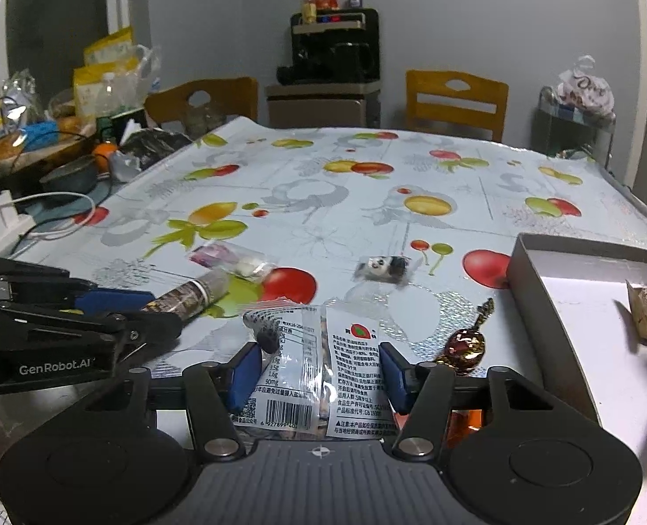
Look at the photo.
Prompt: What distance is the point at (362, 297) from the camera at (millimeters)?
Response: 230 millimeters

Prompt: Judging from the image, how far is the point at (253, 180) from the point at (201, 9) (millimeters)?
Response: 1271 millimeters

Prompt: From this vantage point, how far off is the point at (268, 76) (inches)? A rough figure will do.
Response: 57 inches

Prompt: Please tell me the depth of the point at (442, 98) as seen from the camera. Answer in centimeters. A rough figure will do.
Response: 121 centimeters

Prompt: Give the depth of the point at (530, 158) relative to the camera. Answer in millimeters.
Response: 530 millimeters

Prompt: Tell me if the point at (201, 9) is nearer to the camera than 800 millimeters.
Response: nope

